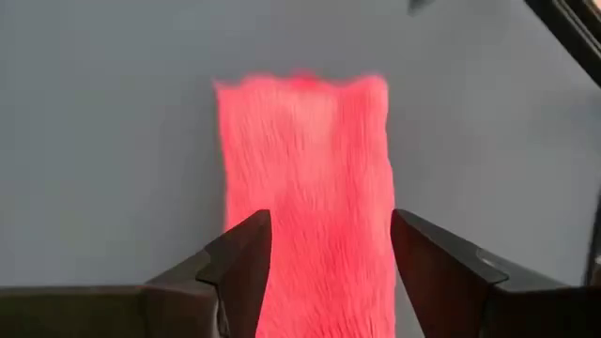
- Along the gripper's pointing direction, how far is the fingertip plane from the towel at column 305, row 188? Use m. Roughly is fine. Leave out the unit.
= 0.05
